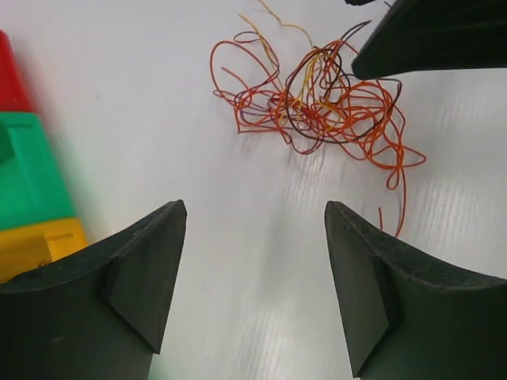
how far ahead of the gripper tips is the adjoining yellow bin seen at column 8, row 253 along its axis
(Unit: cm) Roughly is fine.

4

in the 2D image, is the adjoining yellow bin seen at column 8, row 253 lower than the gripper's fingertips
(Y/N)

Y

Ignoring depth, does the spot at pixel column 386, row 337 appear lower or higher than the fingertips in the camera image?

lower

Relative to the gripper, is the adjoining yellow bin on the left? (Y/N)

Y

